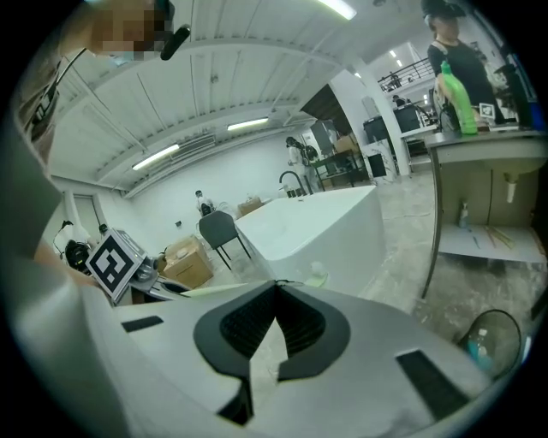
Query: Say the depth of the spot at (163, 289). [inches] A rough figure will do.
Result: Around 6 inches
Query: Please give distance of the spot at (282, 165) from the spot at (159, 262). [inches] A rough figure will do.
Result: Around 183 inches
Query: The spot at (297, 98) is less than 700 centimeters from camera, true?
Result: Yes
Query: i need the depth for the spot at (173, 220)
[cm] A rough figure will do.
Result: Around 335 centimeters
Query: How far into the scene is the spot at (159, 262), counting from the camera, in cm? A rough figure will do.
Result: Around 216 centimeters
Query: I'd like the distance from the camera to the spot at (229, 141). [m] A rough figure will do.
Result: Around 3.58 meters
